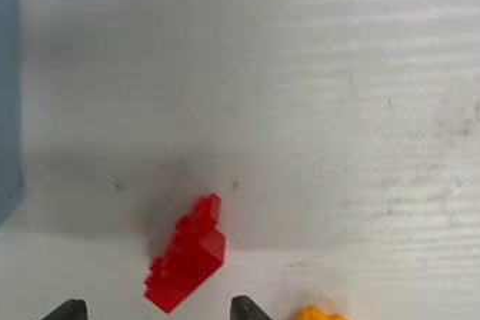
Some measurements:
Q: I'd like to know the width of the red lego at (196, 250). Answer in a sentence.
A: The width of the red lego at (196, 250) is 0.6 inches.
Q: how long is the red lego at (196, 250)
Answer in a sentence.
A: Judging from the image, the red lego at (196, 250) is about 1.2 inches long.
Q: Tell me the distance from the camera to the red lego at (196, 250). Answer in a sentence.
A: The z-distance from the camera to the red lego at (196, 250) is 6.1 inches.
